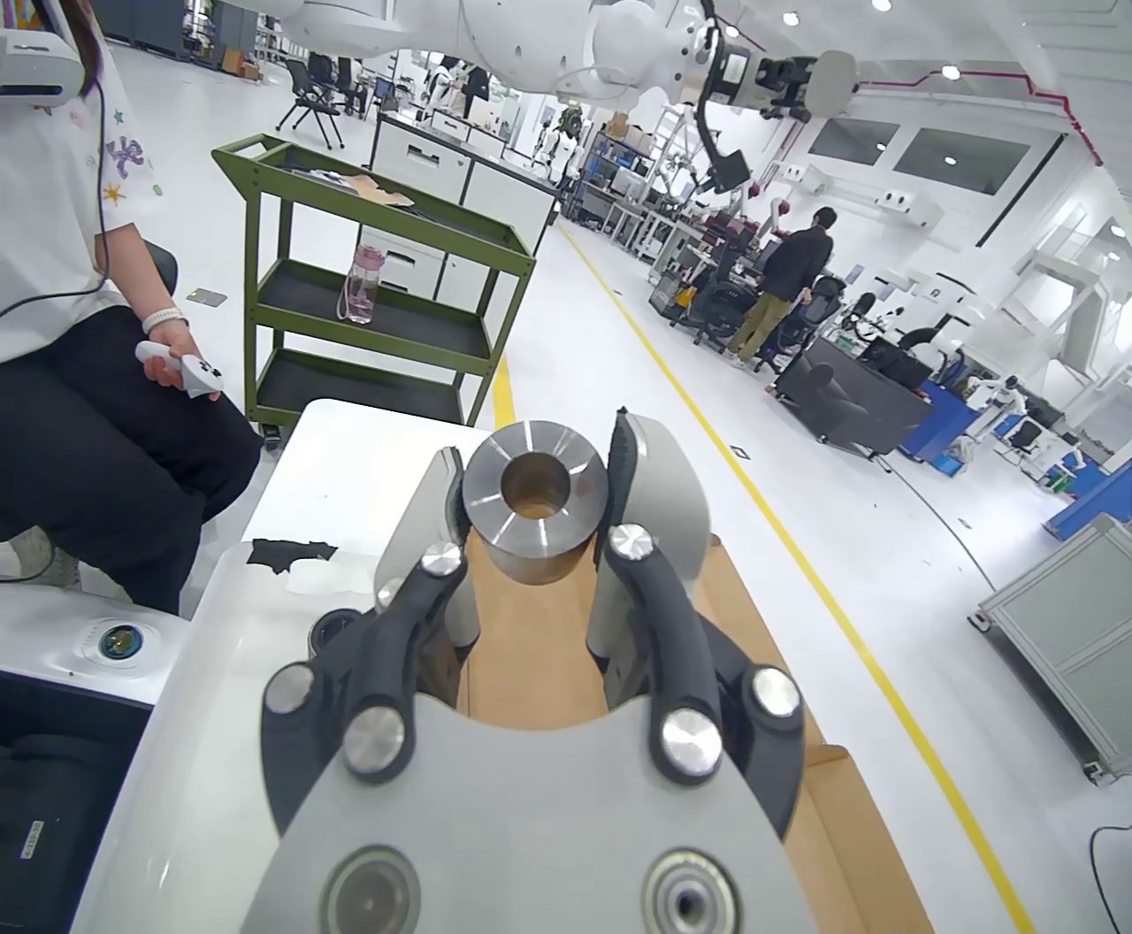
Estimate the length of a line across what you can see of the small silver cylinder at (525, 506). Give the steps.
Real size ≈ 3.8 cm
Edges: (478, 533), (602, 463)
Size in the image = √((602 - 478)² + (533 - 463)²) = 142 px
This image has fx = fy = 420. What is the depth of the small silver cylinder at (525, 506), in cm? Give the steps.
Distance = focal length × real size / size in the image = 420 × 3.8 / 142 = 11.2 cm
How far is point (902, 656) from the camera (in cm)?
156.0
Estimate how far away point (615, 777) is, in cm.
5.4
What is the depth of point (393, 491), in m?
0.569
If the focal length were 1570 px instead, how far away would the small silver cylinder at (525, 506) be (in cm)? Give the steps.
Distance = focal length × real size / size in the image = 1570 × 3.8 / 142 = 42.0 cm
